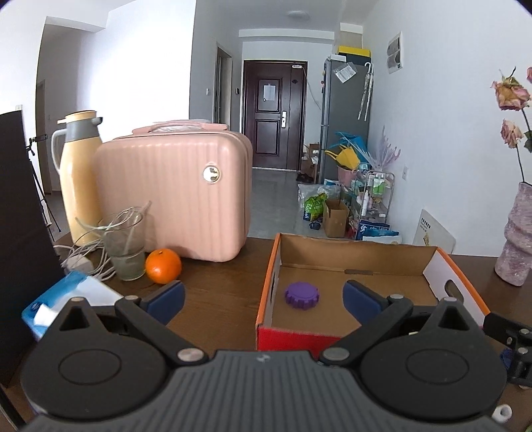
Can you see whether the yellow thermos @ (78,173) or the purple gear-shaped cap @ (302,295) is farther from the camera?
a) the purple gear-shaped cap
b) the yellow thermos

b

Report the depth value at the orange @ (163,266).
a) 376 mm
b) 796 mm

a

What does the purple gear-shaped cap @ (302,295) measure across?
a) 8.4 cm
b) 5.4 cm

b

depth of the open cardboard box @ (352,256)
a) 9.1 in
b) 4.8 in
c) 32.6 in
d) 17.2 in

d

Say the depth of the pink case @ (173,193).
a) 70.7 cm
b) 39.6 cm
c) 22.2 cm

b

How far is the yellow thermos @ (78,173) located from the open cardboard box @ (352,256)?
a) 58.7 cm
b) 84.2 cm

a

